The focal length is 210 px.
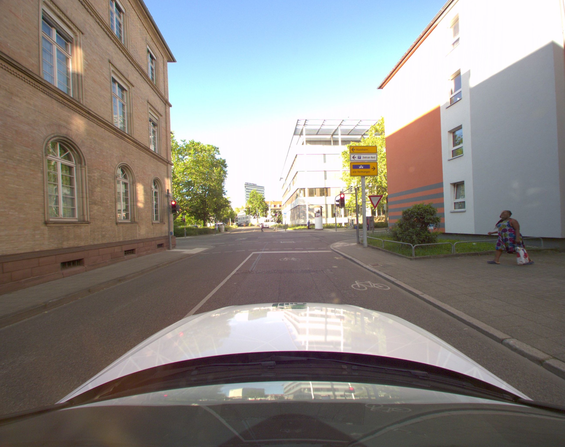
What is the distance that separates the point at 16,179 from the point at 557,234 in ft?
54.8

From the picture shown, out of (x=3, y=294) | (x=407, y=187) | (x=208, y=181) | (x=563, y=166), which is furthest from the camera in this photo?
(x=208, y=181)

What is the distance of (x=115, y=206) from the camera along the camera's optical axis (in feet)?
30.8

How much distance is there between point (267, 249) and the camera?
12.4 metres

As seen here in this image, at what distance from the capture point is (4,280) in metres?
5.23

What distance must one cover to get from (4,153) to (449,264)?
12666mm

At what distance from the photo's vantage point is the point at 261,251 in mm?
11459

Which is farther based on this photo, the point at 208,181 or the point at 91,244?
the point at 208,181

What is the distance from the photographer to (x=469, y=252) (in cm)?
753

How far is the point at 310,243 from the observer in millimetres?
15144

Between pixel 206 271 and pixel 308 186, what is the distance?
137 feet

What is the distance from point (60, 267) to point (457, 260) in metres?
12.7

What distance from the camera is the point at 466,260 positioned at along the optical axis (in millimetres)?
6862

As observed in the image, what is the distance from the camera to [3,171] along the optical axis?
17.6 feet

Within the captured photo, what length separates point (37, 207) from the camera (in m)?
6.15

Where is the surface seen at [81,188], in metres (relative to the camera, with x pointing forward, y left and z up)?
(7.77, 7.55, 1.22)

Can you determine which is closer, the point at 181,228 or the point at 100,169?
the point at 100,169

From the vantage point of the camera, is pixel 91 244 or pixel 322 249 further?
pixel 322 249

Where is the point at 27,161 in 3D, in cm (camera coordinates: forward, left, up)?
(594, 726, 167)

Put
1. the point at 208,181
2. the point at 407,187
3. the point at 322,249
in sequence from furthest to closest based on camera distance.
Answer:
the point at 208,181 → the point at 407,187 → the point at 322,249

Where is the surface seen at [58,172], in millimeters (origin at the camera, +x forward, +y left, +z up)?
(7056, 7625, 1628)

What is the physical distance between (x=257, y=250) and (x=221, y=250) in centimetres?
281

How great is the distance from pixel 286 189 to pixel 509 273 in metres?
69.5
